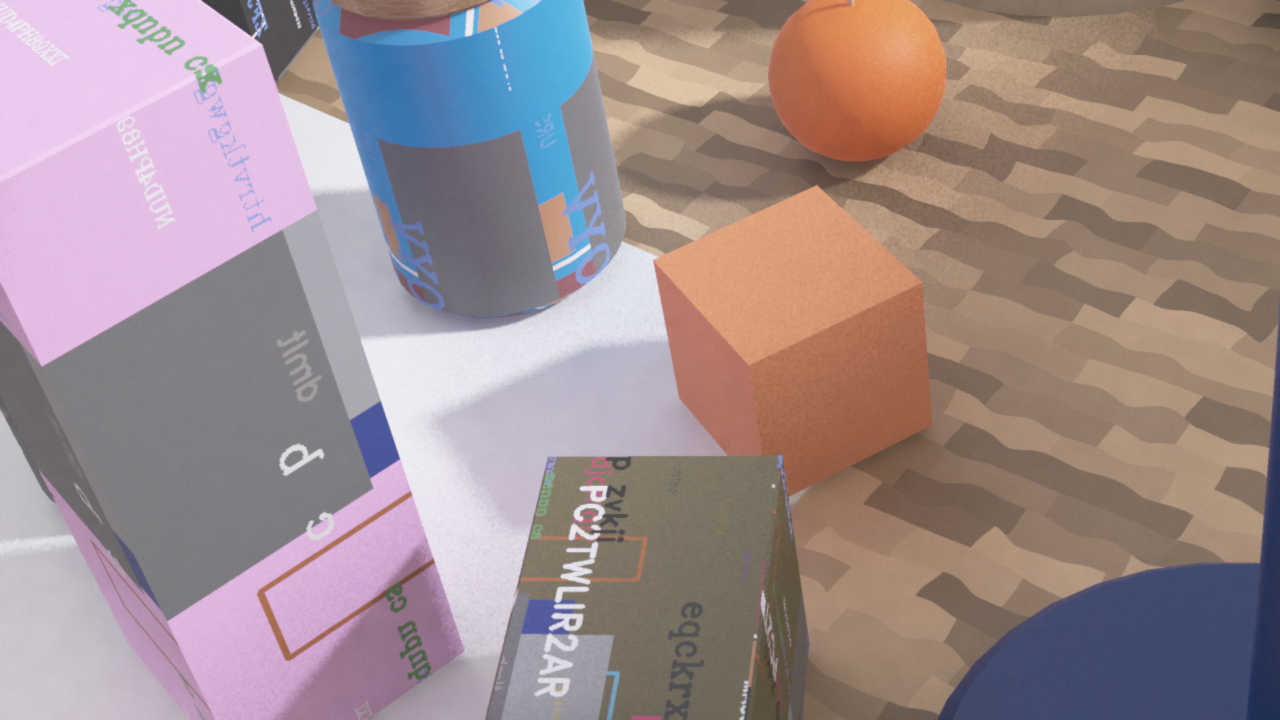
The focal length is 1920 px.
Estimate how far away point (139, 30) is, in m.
0.404
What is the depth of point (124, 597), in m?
0.494
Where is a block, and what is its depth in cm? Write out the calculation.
Location: (797, 338)
Endpoints: (745, 218), (856, 462)
Size in the image = sqrt((856 - 745)**2 + (462 - 218)**2) = 268 px
True size ~ 7.8 cm
Depth = focal length * true size / size in the image = 1920 * 7.8 / 268 = 55.9 cm
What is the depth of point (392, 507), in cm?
48.1
